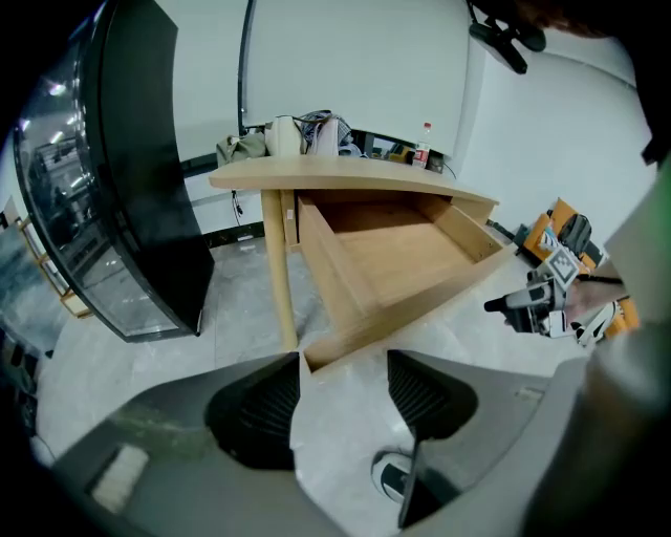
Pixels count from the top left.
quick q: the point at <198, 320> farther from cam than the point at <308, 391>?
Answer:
Yes.
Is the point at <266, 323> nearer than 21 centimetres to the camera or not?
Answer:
No.
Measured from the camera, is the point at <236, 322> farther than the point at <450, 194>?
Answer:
Yes.
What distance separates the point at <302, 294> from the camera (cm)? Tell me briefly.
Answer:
The point at <302, 294> is at a depth of 59 centimetres.
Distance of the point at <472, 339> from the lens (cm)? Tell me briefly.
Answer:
The point at <472, 339> lies at roughly 48 centimetres from the camera.
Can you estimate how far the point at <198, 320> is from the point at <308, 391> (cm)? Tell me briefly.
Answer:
The Euclidean distance from the point at <308, 391> to the point at <198, 320> measures 44 centimetres.
